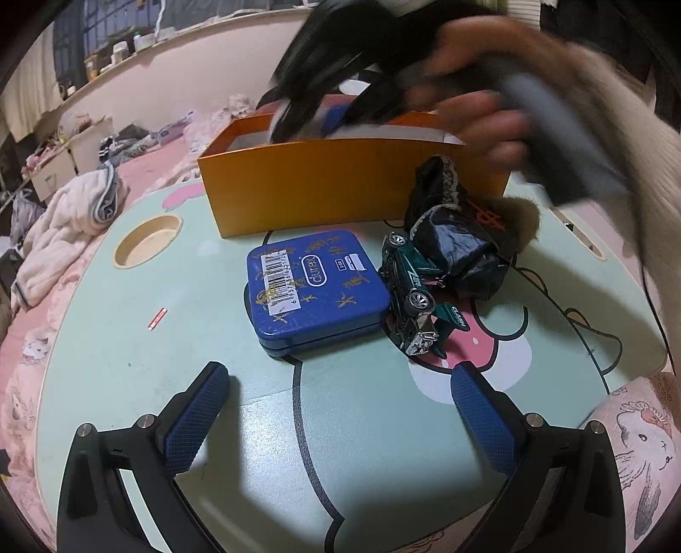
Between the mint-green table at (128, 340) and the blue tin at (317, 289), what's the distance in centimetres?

~12.5 centimetres

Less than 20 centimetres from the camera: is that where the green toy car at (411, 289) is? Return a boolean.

True

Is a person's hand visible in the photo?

Yes, at the upper right.

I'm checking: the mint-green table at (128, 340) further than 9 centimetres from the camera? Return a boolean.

True

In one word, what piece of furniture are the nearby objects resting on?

Table

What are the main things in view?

There is a blue tin, a green toy car, a shiny black bundle, an open orange box, a hand holding a dark device, and bedding in the background.

